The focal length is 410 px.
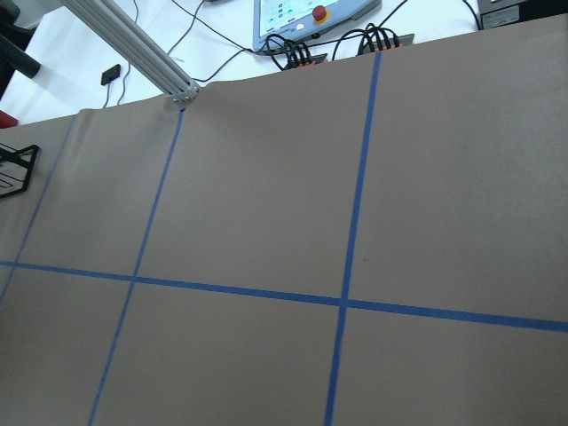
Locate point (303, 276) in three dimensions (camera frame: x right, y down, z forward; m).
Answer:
(0.027, 0.089, 0.562)

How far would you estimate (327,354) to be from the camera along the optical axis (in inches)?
19.86

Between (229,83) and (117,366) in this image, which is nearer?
(117,366)

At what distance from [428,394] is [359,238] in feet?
0.656

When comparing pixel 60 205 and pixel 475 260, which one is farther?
pixel 60 205

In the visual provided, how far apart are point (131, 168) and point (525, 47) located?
2.352ft

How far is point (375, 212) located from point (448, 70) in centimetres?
23.1

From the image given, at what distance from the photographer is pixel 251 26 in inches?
40.28

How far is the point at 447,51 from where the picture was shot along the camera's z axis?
59.1 centimetres

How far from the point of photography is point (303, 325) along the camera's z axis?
53.5 centimetres

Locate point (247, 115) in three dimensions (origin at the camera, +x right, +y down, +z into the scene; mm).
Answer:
(-67, -174, 742)

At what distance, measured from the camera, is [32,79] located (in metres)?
1.554

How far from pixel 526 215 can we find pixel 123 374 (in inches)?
24.15

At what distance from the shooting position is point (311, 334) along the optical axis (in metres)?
0.524

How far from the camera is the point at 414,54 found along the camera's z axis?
0.618m

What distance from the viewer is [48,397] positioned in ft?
2.326

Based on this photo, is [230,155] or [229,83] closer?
[230,155]

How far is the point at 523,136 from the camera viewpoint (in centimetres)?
49.3

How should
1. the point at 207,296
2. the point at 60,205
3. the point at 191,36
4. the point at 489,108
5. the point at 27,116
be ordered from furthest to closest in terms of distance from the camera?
the point at 27,116, the point at 191,36, the point at 60,205, the point at 207,296, the point at 489,108

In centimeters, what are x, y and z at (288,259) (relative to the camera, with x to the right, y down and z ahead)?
(0.7, 6.8, 58.3)

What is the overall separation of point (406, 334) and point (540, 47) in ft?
1.331

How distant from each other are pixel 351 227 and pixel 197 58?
2.462ft

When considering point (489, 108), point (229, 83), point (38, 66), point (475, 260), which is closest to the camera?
point (475, 260)
